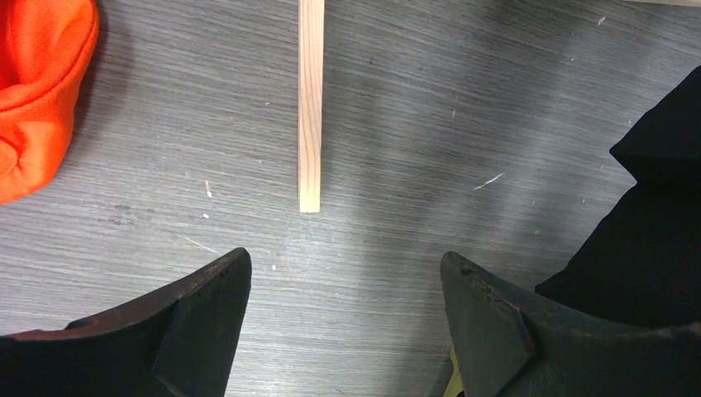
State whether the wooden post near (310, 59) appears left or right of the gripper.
Left
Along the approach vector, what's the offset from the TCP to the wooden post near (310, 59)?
3.8 in
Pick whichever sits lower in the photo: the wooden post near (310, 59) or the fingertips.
The fingertips
